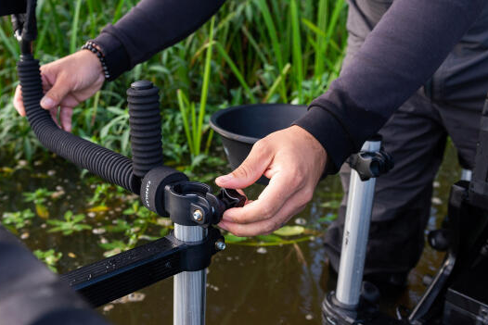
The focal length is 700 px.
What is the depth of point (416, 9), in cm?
75.6
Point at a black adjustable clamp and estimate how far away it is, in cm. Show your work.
Location: (186, 198)
Edges: (140, 187), (242, 206)
Size in pixels = √((242 − 140)² + (206 − 187)²) = 104 px
Actual size ≈ 9.6 cm
Distance from the camera = focal length × actual size ÷ size in pixels = 700 × 9.6 ÷ 104 = 64.6 cm
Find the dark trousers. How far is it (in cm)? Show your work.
Location: (408, 181)
Edges: (366, 274), (447, 106)
Size in pixels = √((447 − 366)² + (274 − 106)²) = 187 px
Actual size ≈ 33.2 cm
Distance from the camera = focal length × actual size ÷ size in pixels = 700 × 33.2 ÷ 187 = 124.3 cm
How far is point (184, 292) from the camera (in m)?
0.701
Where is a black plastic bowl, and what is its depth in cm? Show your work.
Location: (250, 126)
Edges: (221, 138), (305, 106)
Size in pixels = √((305 − 221)² + (138 − 106)²) = 90 px
Actual size ≈ 13.1 cm
Distance from the camera = focal length × actual size ÷ size in pixels = 700 × 13.1 ÷ 90 = 101.9 cm
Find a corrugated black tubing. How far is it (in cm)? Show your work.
Location: (67, 140)
Edges: (17, 64), (134, 192)
Size in pixels = √((134 − 17)² + (192 − 64)²) = 173 px
Actual size ≈ 18.7 cm
Distance from the camera = focal length × actual size ÷ size in pixels = 700 × 18.7 ÷ 173 = 75.7 cm
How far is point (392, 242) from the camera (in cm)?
127.6
